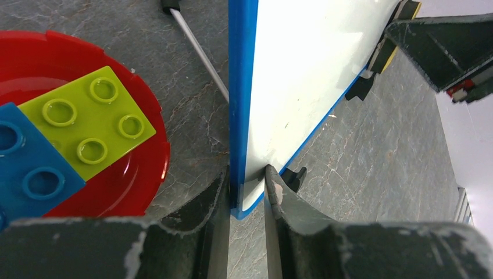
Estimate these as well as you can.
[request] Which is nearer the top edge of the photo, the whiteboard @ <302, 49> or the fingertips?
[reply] the whiteboard @ <302, 49>
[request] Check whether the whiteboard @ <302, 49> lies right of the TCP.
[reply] yes
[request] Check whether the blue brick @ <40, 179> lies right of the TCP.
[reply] no
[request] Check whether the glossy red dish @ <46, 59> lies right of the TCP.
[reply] no
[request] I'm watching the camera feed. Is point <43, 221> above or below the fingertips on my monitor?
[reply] below
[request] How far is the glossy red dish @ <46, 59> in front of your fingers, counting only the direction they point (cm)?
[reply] 1.2 cm
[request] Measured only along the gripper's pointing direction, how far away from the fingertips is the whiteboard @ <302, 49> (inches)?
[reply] 0.4 in
